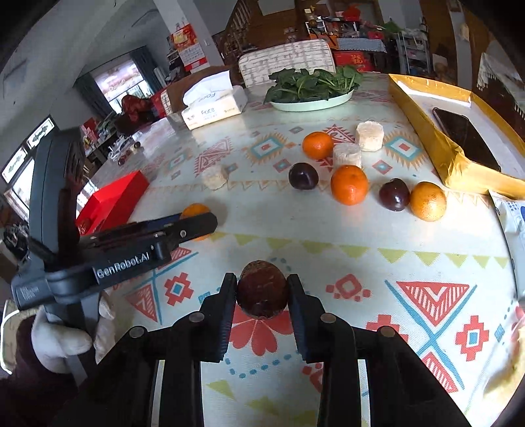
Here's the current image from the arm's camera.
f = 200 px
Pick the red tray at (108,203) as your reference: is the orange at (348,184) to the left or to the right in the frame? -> right
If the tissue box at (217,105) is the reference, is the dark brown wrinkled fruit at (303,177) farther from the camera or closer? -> closer
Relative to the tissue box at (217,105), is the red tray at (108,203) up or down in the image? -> down
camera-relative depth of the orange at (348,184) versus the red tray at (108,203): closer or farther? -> closer
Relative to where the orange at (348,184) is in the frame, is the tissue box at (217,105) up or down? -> up
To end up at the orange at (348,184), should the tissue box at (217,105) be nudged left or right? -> right
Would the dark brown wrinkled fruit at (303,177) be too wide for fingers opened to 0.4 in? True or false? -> true
